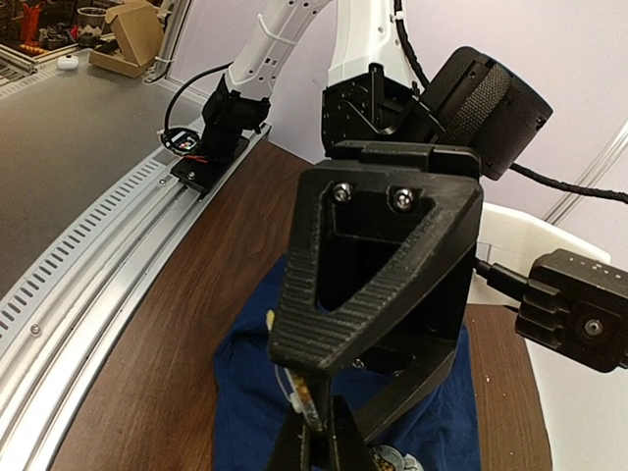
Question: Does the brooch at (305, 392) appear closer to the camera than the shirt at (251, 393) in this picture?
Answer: yes

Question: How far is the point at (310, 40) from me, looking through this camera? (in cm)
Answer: 59.0 centimeters

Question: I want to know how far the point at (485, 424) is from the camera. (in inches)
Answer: 16.0 inches

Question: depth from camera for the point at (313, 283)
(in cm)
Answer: 8.6 centimeters

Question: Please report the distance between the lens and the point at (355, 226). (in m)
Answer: 0.114 meters

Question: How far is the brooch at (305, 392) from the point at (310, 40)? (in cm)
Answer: 66.7 centimeters

